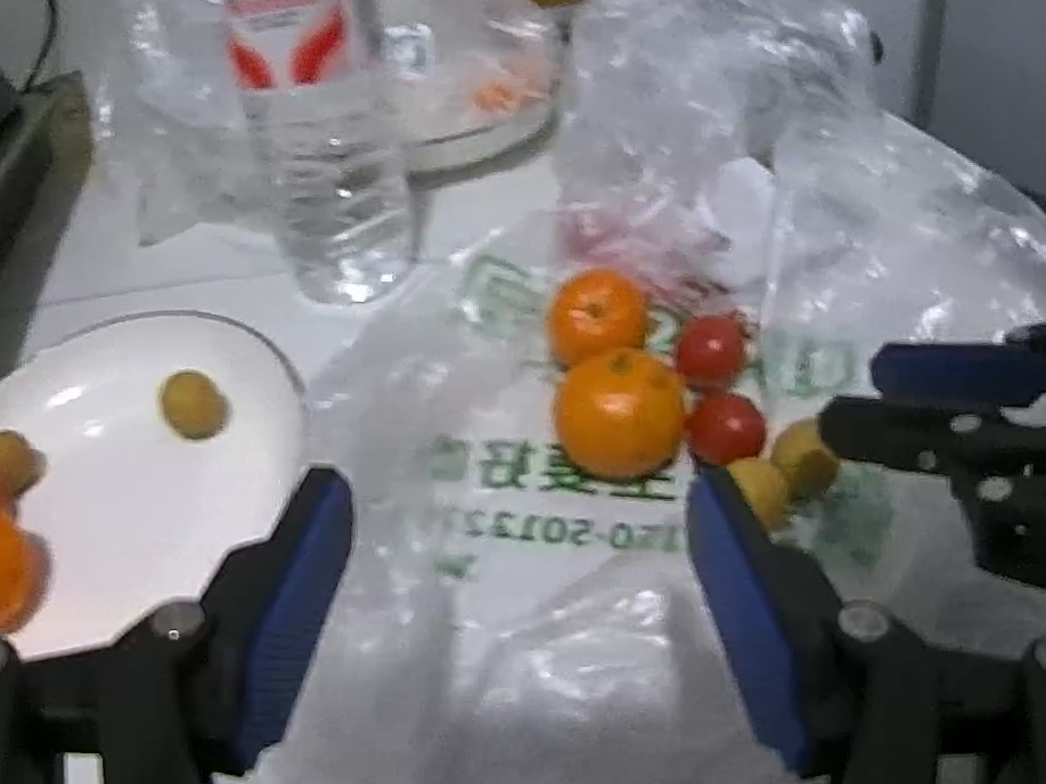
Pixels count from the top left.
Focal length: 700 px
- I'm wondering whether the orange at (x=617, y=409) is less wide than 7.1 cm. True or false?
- true
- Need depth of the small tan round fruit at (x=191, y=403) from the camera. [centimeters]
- 24.3 cm
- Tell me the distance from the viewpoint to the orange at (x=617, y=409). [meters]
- 0.216 m
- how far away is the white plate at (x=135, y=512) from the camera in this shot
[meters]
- 0.225 m
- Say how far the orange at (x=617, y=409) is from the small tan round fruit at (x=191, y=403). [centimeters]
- 15.7 cm
